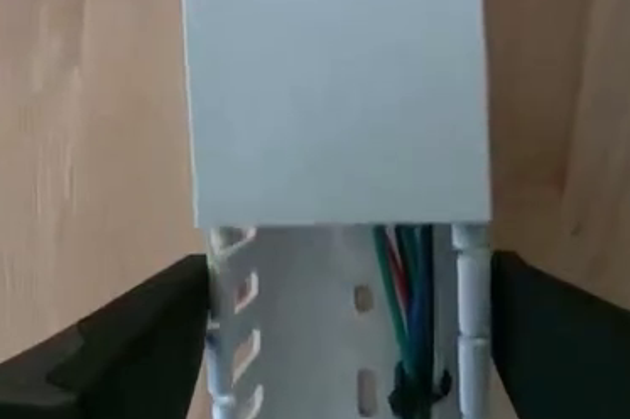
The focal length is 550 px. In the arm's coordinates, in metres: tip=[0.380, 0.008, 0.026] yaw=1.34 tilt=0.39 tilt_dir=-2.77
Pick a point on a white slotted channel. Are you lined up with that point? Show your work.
White slotted channel: at (336, 367)
Spot straight below the gripper: (352, 266)
Offset right in the picture ≈ -0.004 m
Offset up in the picture ≈ -0.025 m
Picture right, in the arm's axes = (cos(yaw), sin(yaw)) = (cos(1.34), sin(1.34)) = (0.229, 0.973)
Picture up, in the arm's axes = (-sin(yaw), cos(yaw)) = (-0.973, 0.229)
Move = offset right × picture right + offset up × picture up = -0.004 × (0.229, 0.973) + (-0.025) × (-0.973, 0.229) = (0.023, -0.010) m
Goal = tip + move = (0.380, 0.008) + (0.023, -0.010) = (0.403, -0.002) m
Length of the move = √(0.023² + (-0.010)²) = 0.025 m
Lined up (within 0.02 m)? 0.025 ≥ 0.02, so no
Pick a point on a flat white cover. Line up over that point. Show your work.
Flat white cover: at (335, 46)
Spot straight below the gripper: (352, 266)
Offset right in the picture ≈ 0.003 m
Offset up in the picture ≈ 0.042 m
Picture right, in the arm's axes = (cos(yaw), sin(yaw)) = (cos(1.34), sin(1.34)) = (0.229, 0.973)
Picture up, in the arm's axes = (-sin(yaw), cos(yaw)) = (-0.973, 0.229)
Move = offset right × picture right + offset up × picture up = 0.003 × (0.229, 0.973) + 0.042 × (-0.973, 0.229) = (-0.040, 0.013) m
Goal = tip + move = (0.380, 0.008) + (-0.040, 0.013) = (0.340, 0.021) m
Length of the move = √((-0.040)² + 0.013²) = 0.042 m
Lined up already (within 0.02 m)? 0.042 ≥ 0.02, so no
